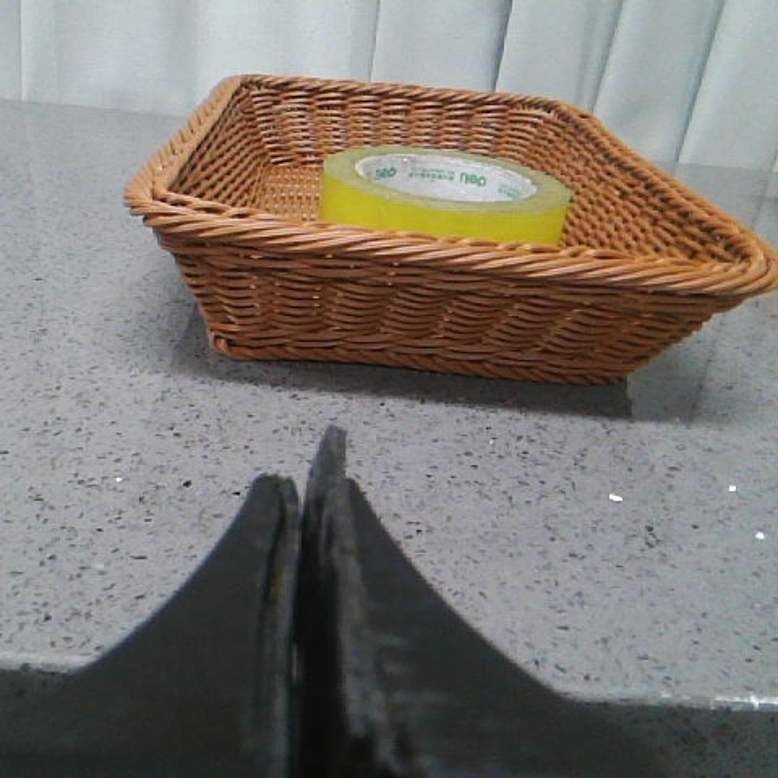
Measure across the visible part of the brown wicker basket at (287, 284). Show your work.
True size ≈ 23.1 cm
Edges: (130, 207), (777, 255)
Apparent size = √((777 − 130)² + (255 − 207)²) = 649 px
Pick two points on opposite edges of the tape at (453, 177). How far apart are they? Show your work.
True size ≈ 10.3 cm
Edges: (324, 179), (568, 206)
Apparent size = √((568 − 324)² + (206 − 179)²) = 245 px
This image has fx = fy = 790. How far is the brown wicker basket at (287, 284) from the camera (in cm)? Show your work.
Distance = focal length × true size ÷ apparent size = 790 × 23.1 ÷ 649 = 28.1 cm
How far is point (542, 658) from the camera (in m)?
0.196
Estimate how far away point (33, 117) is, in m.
0.682
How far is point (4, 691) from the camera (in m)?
0.181
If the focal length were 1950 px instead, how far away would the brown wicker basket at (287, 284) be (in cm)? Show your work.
Distance = focal length × true size ÷ apparent size = 1950 × 23.1 ÷ 649 = 69.4 cm
